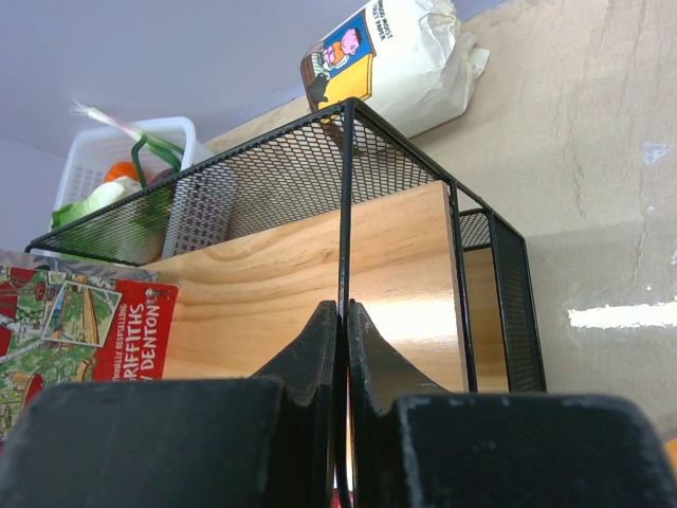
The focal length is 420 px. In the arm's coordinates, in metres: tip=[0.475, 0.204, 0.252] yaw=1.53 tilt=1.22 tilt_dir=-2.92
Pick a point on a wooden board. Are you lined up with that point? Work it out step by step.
Wooden board: pixel (252, 288)
Going straight down, the gripper lands at: (423, 326)
Error right in the picture: about -0.120 m
Error up in the picture: about 0.031 m
Picture right, in the arm's axes = (cos(yaw), sin(yaw)) = (cos(1.53), sin(1.53)) = (0.041, 0.999)
Picture up, in the arm's axes = (-sin(yaw), cos(yaw)) = (-0.999, 0.041)
Move = error right * picture right + error up * picture up = -0.120 * (0.041, 0.999) + 0.031 * (-0.999, 0.041) = (-0.036, -0.119) m
Target = tip + move = (0.475, 0.204) + (-0.036, -0.119) = (0.439, 0.085) m
Distance to move = sqrt((-0.036)^2 + (-0.119)^2) = 0.124 m
Lined up (within 0.02 m)? 0.124 >= 0.02, so no
